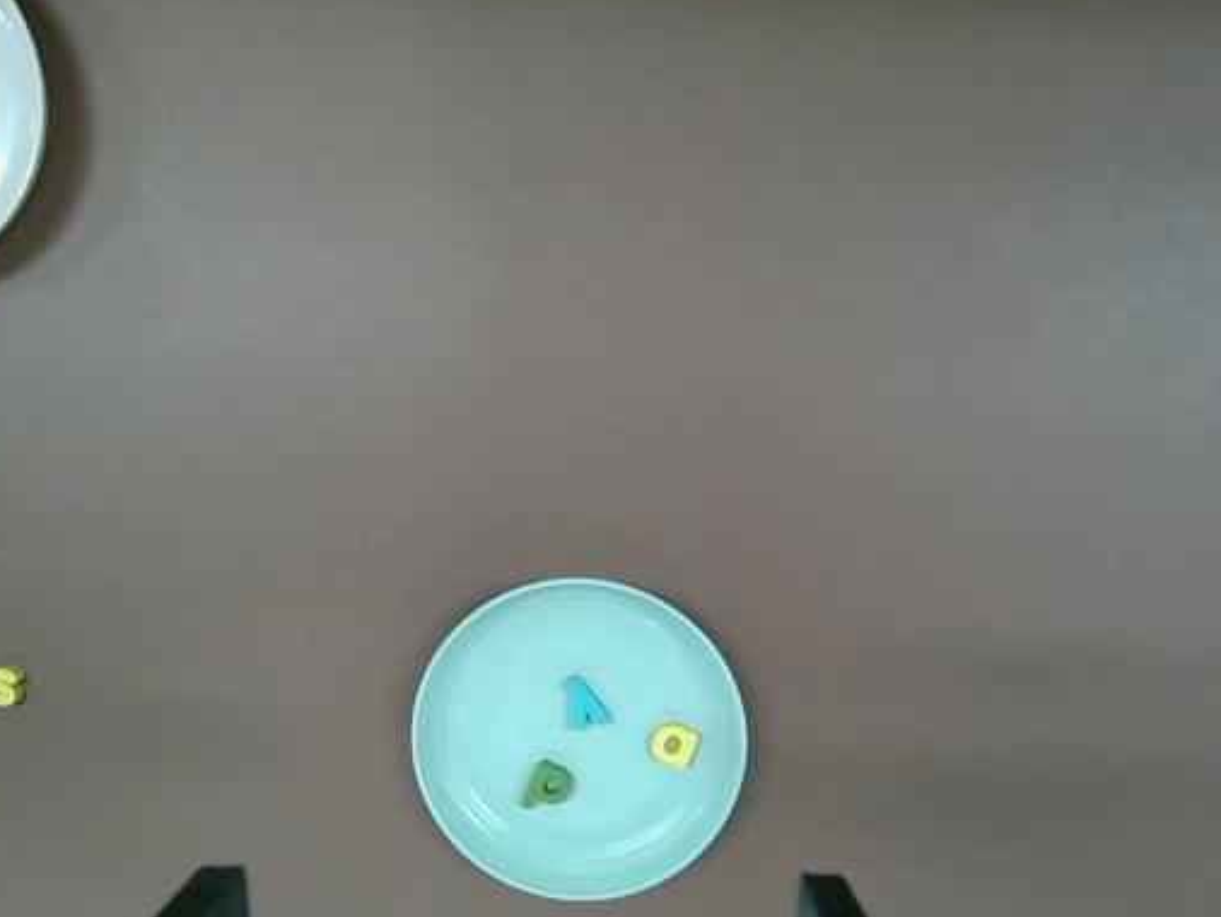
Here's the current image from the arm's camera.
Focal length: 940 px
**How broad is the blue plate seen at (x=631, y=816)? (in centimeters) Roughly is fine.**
20 centimeters wide.

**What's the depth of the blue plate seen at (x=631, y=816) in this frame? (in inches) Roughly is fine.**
Somewhere near 23 inches.

